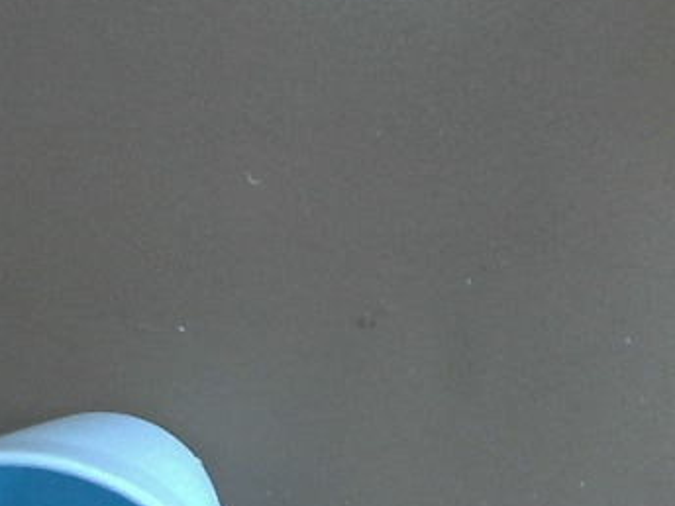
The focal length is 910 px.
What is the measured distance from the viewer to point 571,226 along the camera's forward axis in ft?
0.740

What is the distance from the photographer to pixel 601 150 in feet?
0.741

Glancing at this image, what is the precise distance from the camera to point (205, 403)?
0.718 ft

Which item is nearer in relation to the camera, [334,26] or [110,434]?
[110,434]

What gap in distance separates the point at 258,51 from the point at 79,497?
0.115m

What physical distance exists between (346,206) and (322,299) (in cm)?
2.3

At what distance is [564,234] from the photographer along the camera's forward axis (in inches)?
8.87

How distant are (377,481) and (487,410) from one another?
31 millimetres

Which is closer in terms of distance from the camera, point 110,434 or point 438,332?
point 110,434

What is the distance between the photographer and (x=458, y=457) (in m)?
0.224

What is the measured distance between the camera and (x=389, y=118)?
0.222 meters

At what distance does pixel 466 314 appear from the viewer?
8.81 inches

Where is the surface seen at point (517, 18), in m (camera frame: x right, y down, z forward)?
(0.044, -0.058, 0.224)

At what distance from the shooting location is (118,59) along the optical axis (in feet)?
0.709

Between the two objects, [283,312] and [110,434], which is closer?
[110,434]

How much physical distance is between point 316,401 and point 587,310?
0.069 metres

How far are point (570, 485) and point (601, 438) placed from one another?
1.4 centimetres

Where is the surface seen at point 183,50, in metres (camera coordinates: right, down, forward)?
(-0.038, -0.050, 0.217)

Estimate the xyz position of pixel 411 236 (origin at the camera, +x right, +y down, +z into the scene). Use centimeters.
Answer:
(1.8, -0.4, 22.2)

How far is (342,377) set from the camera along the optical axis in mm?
222
